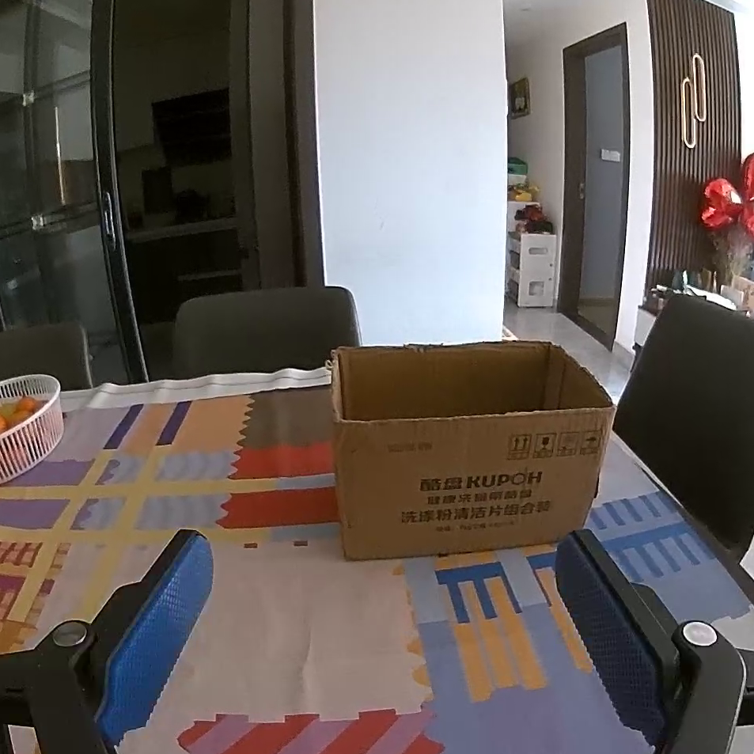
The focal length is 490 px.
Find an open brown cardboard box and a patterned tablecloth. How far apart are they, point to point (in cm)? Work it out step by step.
Open brown cardboard box: pixel (469, 452), depth ≈ 37.1 cm
Patterned tablecloth: pixel (263, 626), depth ≈ 35.9 cm
Offset across the image ≈ 21.8 cm
Depth offset = 37.1 − 35.9 = 1.2 cm
Distance = √(offset across the image² + depth offset²) = √(21.8² + 1.2²) = 21.8 cm
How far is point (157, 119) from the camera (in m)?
2.85
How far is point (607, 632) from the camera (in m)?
0.09
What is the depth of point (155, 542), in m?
0.45
